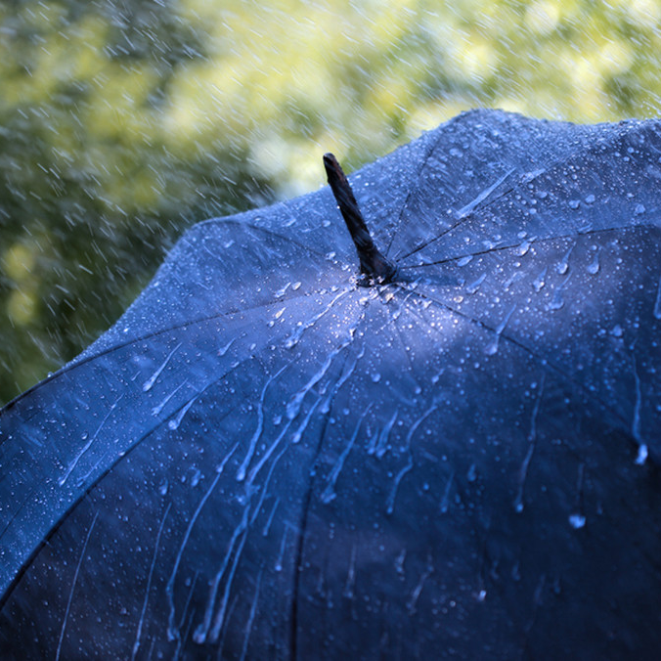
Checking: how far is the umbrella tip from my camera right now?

about 66.9 cm

